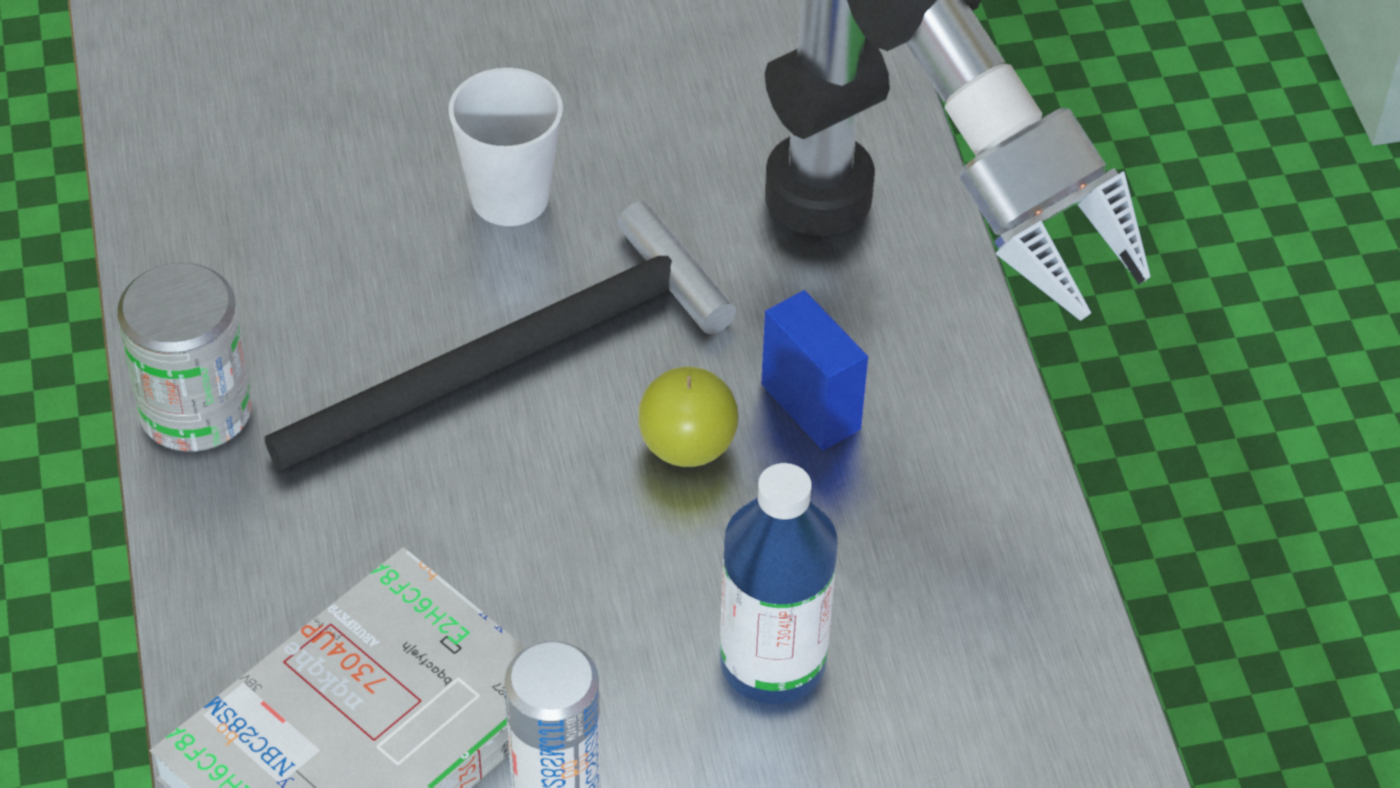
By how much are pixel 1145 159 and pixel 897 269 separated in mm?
1164

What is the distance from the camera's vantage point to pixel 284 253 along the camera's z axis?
1986 mm

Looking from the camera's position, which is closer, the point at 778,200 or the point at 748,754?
the point at 748,754

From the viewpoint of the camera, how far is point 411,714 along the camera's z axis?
1716 millimetres

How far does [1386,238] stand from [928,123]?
1.099m

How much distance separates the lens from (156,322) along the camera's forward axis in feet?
5.913

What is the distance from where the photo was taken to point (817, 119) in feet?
6.259

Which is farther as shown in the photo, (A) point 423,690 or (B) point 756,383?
(B) point 756,383

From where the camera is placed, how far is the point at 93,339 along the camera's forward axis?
2.905 metres

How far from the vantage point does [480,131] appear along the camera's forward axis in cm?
200.2

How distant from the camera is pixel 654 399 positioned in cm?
184.4

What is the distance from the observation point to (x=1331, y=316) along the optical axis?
295.3 cm

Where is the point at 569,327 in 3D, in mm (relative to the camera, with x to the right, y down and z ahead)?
(-87, -45, 1927)

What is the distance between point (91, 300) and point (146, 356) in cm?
117.0

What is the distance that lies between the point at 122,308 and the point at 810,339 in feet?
1.431

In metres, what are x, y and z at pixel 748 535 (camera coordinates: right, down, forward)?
(0.028, 0.082, 1.665)

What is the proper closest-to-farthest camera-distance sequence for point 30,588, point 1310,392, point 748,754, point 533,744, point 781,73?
point 533,744
point 748,754
point 781,73
point 30,588
point 1310,392
